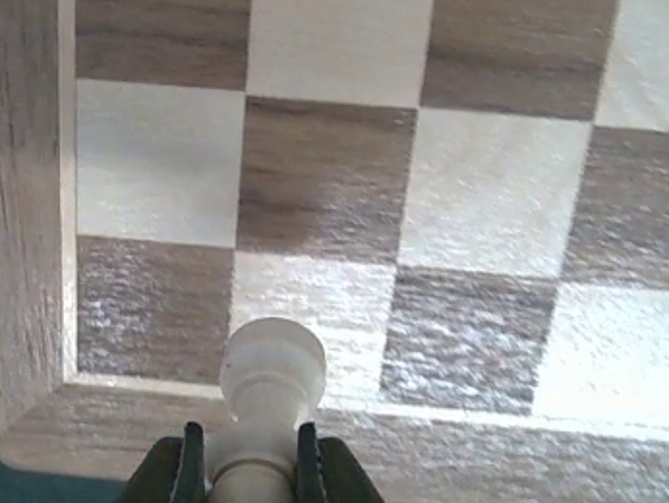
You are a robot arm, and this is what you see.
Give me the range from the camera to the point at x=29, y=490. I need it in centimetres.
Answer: The point at x=29, y=490 sits about 19.2 centimetres away.
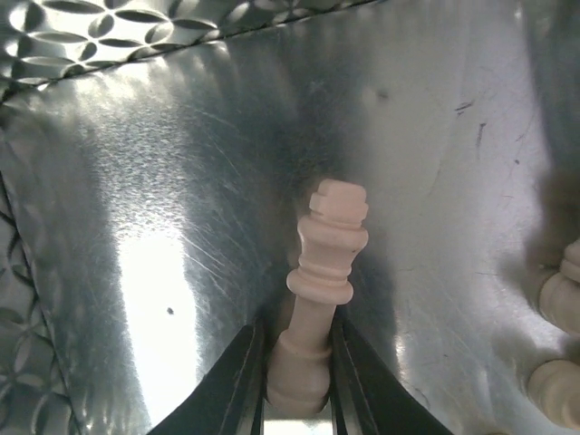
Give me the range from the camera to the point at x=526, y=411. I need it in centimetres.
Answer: The point at x=526, y=411 sits about 9.9 centimetres away.
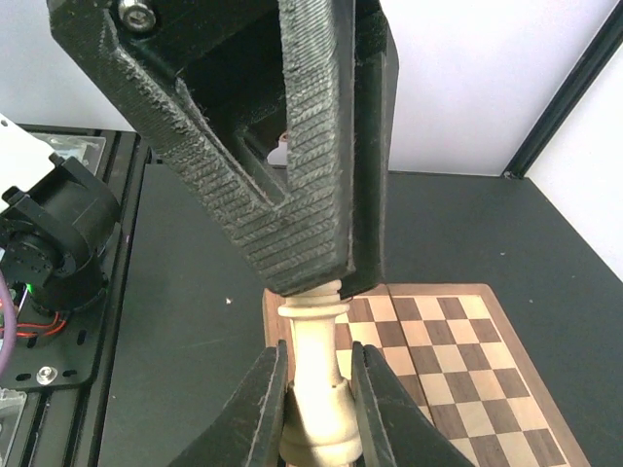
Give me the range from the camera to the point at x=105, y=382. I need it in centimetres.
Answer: The point at x=105, y=382 sits about 34.2 centimetres away.
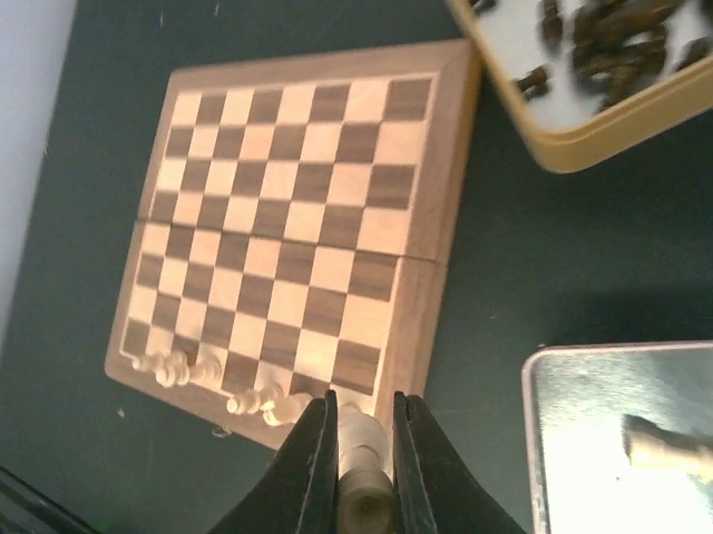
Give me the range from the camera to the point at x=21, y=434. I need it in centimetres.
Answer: The point at x=21, y=434 sits about 48.7 centimetres away.
